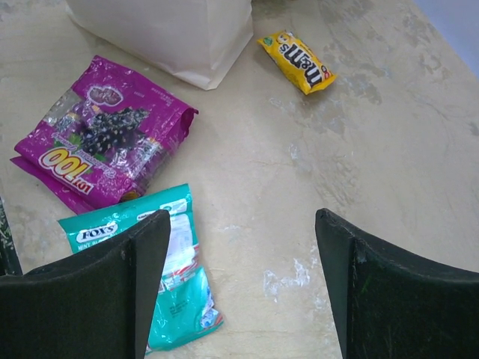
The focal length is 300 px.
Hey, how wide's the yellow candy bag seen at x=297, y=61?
about 0.049 metres
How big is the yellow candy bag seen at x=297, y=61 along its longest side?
about 0.110 metres
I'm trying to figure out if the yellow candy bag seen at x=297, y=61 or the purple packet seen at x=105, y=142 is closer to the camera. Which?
the purple packet
